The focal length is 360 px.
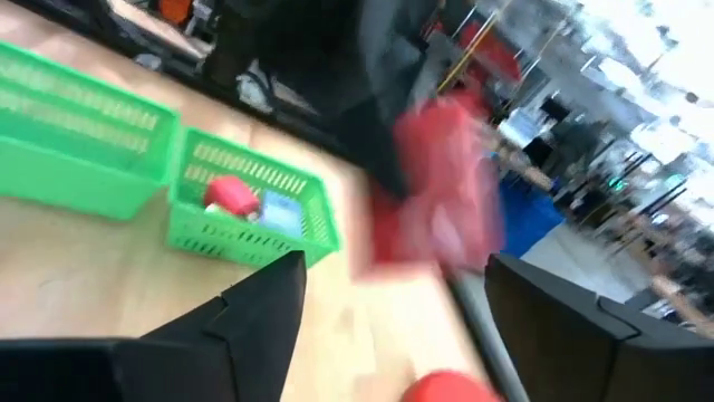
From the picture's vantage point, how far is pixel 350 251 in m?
0.44

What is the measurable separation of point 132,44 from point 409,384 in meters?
0.51

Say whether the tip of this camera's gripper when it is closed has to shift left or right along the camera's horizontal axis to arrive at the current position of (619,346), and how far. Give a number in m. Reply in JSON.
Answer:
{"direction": "right", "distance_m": 0.031}

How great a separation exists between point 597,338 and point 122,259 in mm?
293

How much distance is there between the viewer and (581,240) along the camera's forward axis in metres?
4.29

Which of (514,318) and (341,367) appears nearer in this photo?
(514,318)

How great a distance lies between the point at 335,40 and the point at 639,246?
499.9 centimetres

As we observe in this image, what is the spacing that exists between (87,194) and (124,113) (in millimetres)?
98

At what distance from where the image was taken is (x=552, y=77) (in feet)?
13.80

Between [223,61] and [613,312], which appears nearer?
[613,312]

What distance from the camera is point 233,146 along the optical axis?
0.36 m

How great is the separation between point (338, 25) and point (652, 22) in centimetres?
474.6

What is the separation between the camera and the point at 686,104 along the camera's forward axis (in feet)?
11.26

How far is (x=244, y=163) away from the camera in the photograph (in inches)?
14.64

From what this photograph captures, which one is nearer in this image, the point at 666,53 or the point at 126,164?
the point at 126,164

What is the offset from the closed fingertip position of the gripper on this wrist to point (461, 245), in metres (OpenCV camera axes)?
(0.022, -0.005, 0.006)

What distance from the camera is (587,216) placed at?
4.31 m

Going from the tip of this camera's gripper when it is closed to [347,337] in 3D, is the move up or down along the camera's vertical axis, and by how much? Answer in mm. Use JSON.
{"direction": "down", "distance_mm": 107}

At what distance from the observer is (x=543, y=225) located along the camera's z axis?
120.47 inches

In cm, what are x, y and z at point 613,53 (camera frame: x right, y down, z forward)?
(269.0, -159.2, 376.6)

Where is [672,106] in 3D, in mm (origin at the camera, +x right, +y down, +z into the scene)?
(3099, -958, 3520)

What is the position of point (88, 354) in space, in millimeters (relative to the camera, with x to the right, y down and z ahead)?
(-26, 15, 34)

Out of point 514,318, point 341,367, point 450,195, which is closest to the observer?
point 514,318

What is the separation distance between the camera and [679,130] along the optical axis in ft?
11.61

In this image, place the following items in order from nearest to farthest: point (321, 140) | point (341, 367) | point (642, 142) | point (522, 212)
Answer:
point (341, 367) → point (321, 140) → point (522, 212) → point (642, 142)

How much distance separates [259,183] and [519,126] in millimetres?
2664

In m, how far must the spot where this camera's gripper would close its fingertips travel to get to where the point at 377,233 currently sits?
0.02
